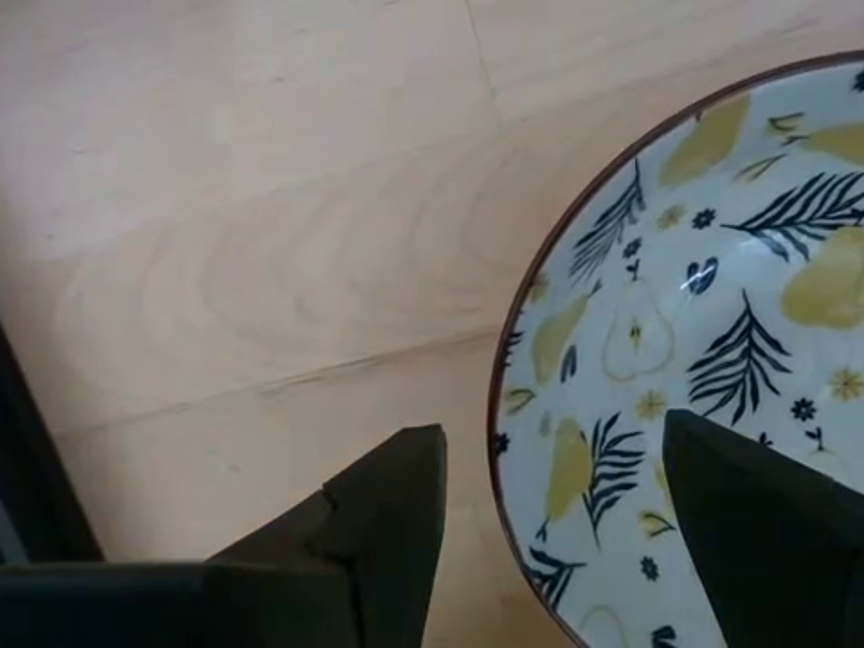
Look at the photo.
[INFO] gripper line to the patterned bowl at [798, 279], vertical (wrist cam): 2.1 cm up
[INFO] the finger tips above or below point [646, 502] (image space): above
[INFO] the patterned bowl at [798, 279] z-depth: 13.3 cm
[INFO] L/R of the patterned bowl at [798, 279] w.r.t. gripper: right
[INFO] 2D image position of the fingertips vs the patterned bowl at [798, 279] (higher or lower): lower
